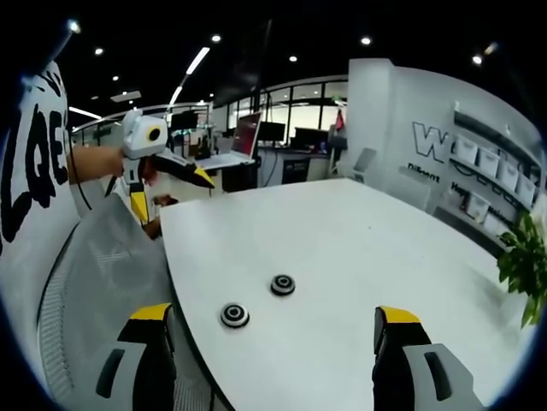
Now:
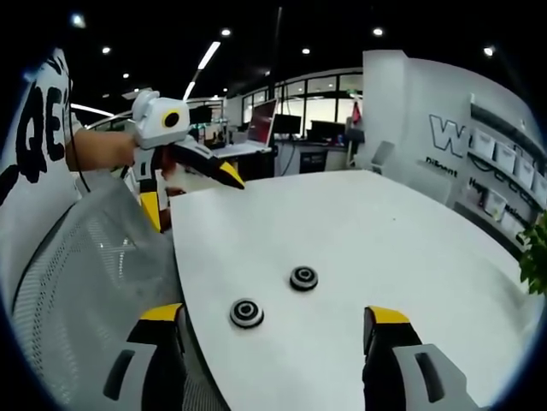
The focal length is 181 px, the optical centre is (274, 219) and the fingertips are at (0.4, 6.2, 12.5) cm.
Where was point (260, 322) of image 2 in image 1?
[246, 322]
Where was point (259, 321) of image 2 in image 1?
[245, 322]
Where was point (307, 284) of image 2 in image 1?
[285, 290]
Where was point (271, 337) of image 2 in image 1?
[257, 337]
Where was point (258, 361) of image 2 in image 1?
[246, 356]
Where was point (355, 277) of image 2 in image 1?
[331, 284]
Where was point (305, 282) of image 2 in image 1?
[284, 288]
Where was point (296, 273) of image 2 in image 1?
[276, 280]
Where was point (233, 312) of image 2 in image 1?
[223, 314]
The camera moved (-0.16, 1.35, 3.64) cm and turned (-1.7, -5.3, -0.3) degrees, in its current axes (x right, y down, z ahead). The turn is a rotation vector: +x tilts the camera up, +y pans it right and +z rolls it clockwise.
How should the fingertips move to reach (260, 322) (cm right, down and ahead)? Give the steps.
Match in image 1: (246, 322)
Lens distortion: too large to triangulate
Depth: about 20.5 cm
Right of the camera: about -1.9 cm
Down from the camera: about 13.2 cm
From the fingertips = (right, down, depth) - fingertips = (-1.9, 13.2, 20.5) - (0.4, 6.2, 12.5) = (-2.3, 7.0, 8.0) cm
Between the fingers? no
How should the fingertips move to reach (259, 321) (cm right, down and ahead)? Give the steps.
Match in image 1: (245, 322)
Lens distortion: too large to triangulate
Depth: about 20.2 cm
Right of the camera: about -1.9 cm
Down from the camera: about 12.9 cm
From the fingertips = (right, down, depth) - fingertips = (-1.9, 12.9, 20.2) - (0.4, 6.2, 12.5) = (-2.3, 6.7, 7.7) cm
Between the fingers? no
